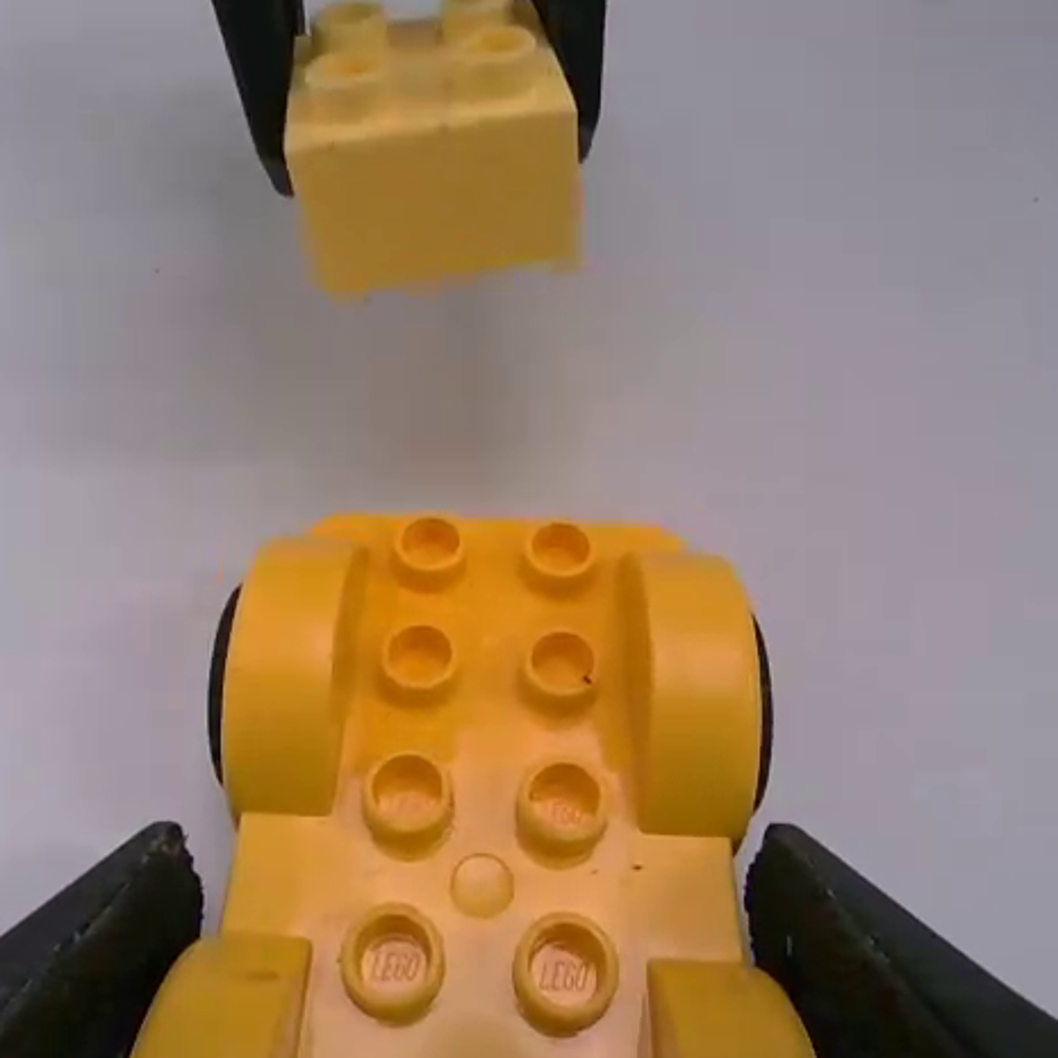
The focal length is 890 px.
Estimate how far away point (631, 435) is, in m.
0.16
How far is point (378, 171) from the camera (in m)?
0.10
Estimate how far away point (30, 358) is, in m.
0.17
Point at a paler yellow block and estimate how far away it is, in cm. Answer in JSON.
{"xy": [428, 126], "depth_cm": 9.7}
